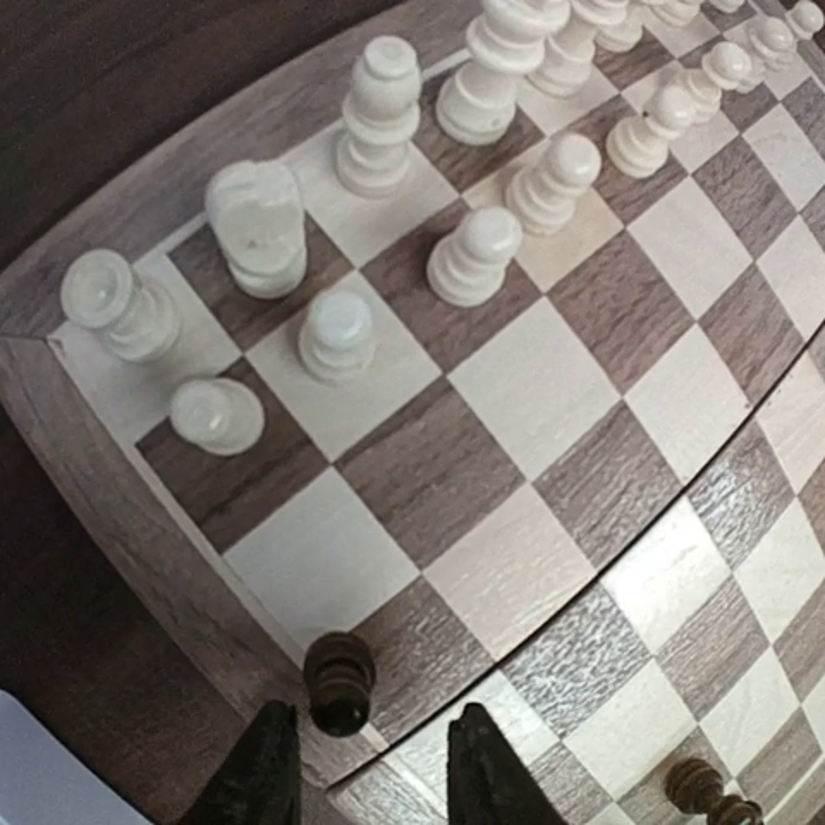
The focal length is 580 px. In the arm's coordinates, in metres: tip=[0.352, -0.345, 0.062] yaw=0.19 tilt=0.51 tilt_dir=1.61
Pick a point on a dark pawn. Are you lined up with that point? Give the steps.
Dark pawn: at (339, 669)
Going straight down, the gripper lands at: (374, 728)
Error right in the image ≈ -0.006 m
Error up in the image ≈ 0.007 m
Image right, in the arm's axes = (cos(yaw), sin(yaw)) = (cos(0.19), sin(0.19)) = (0.982, 0.189)
Image up, in the arm's axes = (-sin(yaw), cos(yaw)) = (-0.189, 0.982)
Move = error right × image right + error up × image up = -0.006 × (0.982, 0.189) + 0.007 × (-0.189, 0.982) = (-0.007, 0.006) m
New position = tip + move = (0.352, -0.345) + (-0.007, 0.006) = (0.345, -0.339) m
Distance to move = √((-0.007)² + 0.006²) = 0.009 m
Lined up (within 0.02 m)? 0.009 < 0.02, so yes
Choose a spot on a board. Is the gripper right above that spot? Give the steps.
Board: at (446, 506)
Going straight down, the gripper lands at: (374, 728)
Error right in the image ≈ 0.018 m
Error up in the image ≈ 0.038 m
Image right, in the arm's axes = (cos(yaw), sin(yaw)) = (cos(0.19), sin(0.19)) = (0.982, 0.189)
Image up, in the arm's axes = (-sin(yaw), cos(yaw)) = (-0.189, 0.982)
Move = error right × image right + error up × image up = 0.018 × (0.982, 0.189) + 0.038 × (-0.189, 0.982) = (0.010, 0.041) m
New position = tip + move = (0.352, -0.345) + (0.010, 0.041) = (0.362, -0.304) m
Distance to move = √(0.010² + 0.041²) = 0.042 m
Lined up (within 0.02 m)? 0.042 ≥ 0.02, so no
